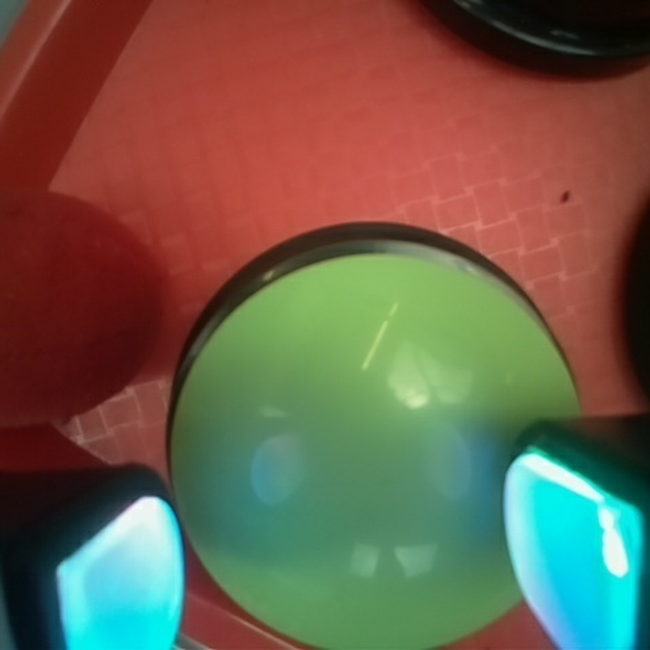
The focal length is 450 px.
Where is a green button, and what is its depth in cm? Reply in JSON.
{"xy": [352, 409], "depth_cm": 7.0}
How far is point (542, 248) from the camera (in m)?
0.102
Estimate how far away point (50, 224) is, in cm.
6.9
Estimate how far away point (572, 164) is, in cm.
10.1
